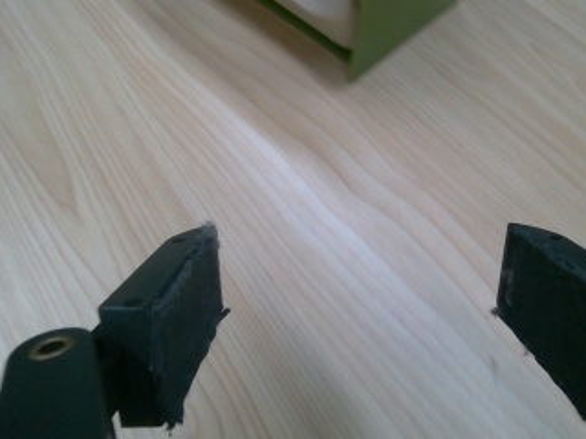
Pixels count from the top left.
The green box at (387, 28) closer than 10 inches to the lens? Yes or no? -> Yes
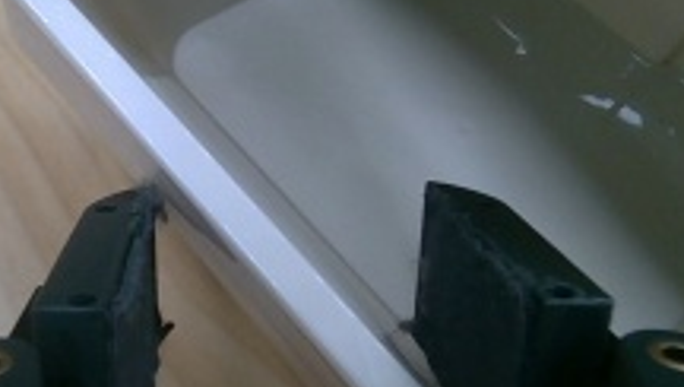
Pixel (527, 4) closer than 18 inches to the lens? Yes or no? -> Yes
